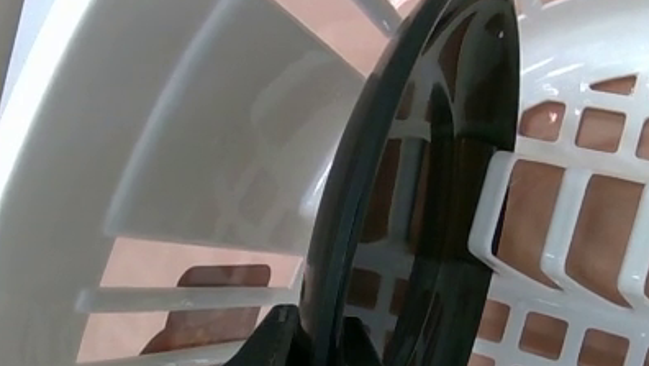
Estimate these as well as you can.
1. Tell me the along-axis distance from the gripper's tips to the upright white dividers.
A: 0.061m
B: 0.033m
A: 0.061m
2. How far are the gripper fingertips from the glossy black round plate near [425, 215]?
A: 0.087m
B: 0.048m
B: 0.048m
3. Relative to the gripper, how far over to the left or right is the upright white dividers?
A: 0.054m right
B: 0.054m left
A: 0.054m right
